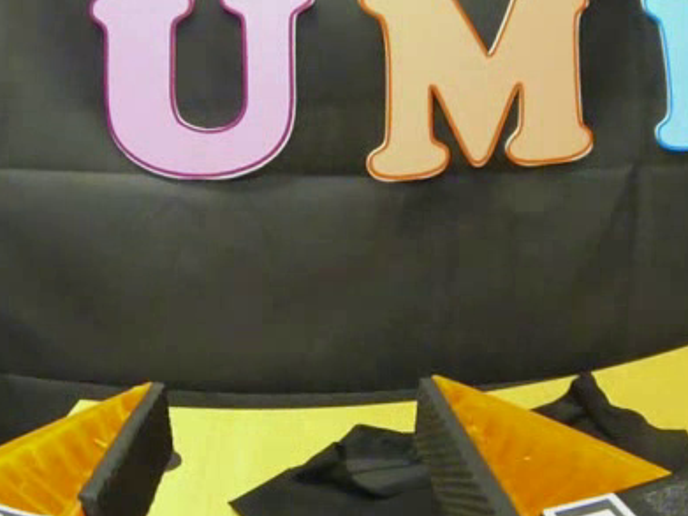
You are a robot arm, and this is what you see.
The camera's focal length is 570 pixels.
What's the distance to the spot at (62, 173) from the camera position? Tell me briefly. Estimated at 0.667 m.
please estimate depth for the spot at (563, 117)
Tell me briefly. Approximately 0.707 m.
Which is farther from the spot the photo was taken from, the spot at (14, 118) or the spot at (528, 451)? Answer in a sentence. The spot at (14, 118) is more distant.
If you measured straight from the spot at (528, 451) to the spot at (484, 368) with a ruler, what would you get? Tell me briefly. About 0.699 m apart.
At what distance from the camera does the spot at (484, 368) appear? Tell me briefly. 0.780 m.
Is the spot at (220, 87) more than 2 m from where the picture was taken? (Y/N) N
